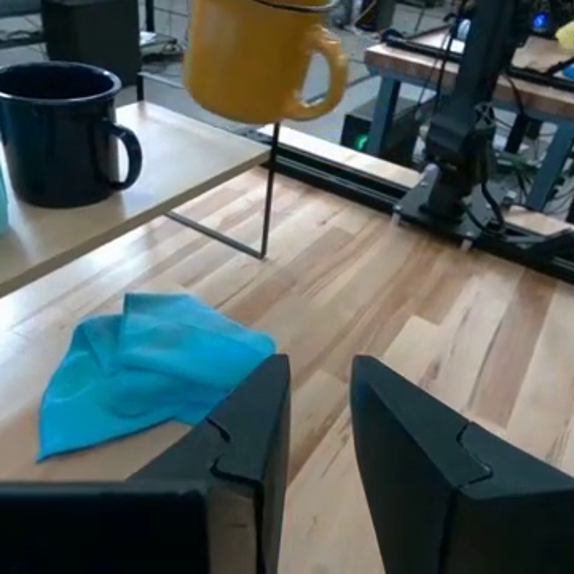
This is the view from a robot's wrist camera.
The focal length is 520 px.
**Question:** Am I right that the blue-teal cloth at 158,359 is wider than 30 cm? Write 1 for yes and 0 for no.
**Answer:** 0

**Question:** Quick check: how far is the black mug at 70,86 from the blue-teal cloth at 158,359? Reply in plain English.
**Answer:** About 24.0 cm.

